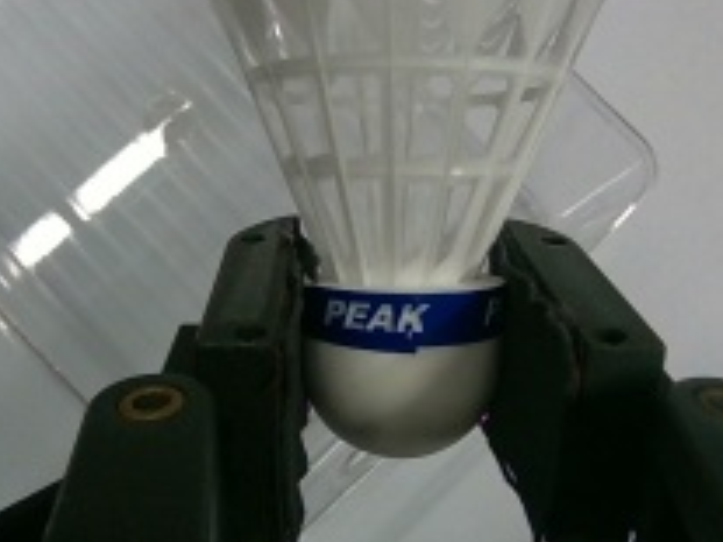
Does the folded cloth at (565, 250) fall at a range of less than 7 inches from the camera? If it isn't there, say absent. absent
